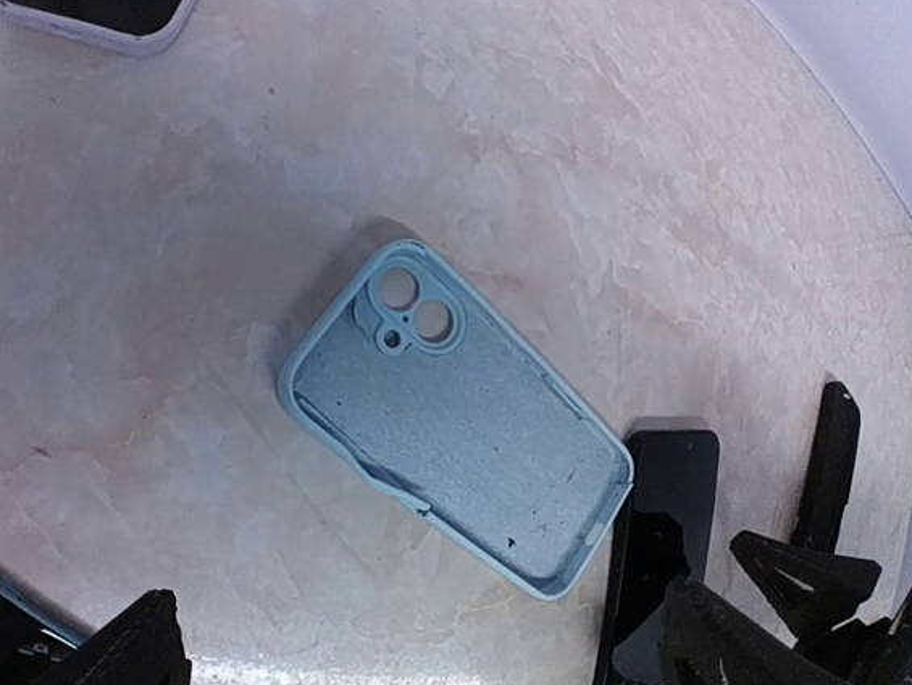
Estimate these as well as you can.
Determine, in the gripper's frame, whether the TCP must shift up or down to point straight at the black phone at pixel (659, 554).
down

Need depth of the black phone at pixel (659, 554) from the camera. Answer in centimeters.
25.4

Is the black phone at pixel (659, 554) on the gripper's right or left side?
right

